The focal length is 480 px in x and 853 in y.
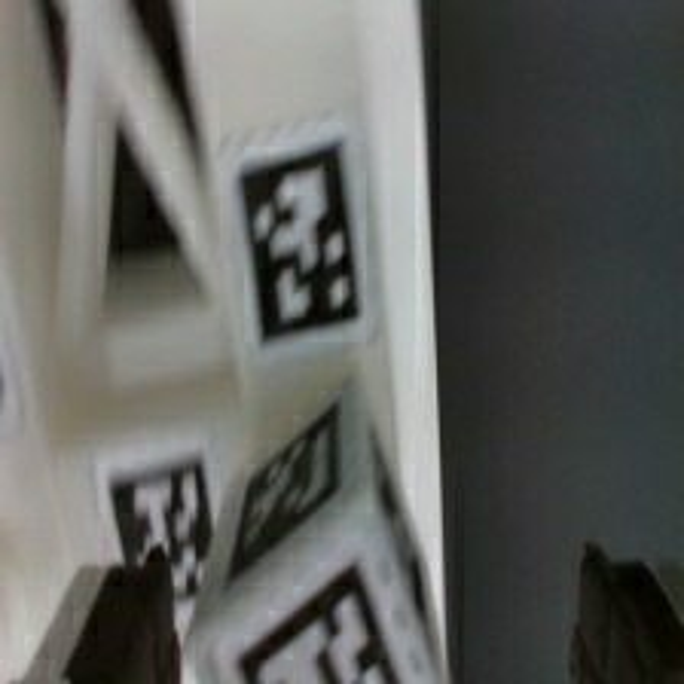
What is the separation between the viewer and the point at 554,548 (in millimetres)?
221

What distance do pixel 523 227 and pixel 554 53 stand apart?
0.037m

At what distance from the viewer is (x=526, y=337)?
0.200 meters

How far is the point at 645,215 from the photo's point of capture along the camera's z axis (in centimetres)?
19.0

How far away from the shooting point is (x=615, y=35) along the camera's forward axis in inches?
6.98

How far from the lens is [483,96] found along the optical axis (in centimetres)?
18.2

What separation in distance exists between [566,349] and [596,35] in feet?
0.228

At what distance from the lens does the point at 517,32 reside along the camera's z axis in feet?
0.585

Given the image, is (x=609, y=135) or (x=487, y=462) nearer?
(x=609, y=135)

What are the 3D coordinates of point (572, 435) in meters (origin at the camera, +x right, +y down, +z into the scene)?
(0.098, 0.024, 0.209)

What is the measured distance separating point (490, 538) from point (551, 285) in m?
0.070

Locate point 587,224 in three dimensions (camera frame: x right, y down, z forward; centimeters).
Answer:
(9.5, -2.5, 19.1)

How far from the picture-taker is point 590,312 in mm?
198

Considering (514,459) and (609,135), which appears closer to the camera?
(609,135)

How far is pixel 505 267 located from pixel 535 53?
0.046 metres

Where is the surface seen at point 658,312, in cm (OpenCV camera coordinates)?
(12.7, -0.5, 19.8)

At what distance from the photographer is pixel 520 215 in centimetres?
19.0

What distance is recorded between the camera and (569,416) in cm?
20.8

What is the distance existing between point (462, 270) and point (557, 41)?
0.189ft

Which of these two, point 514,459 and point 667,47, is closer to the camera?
point 667,47

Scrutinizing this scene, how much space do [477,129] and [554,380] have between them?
0.069 m
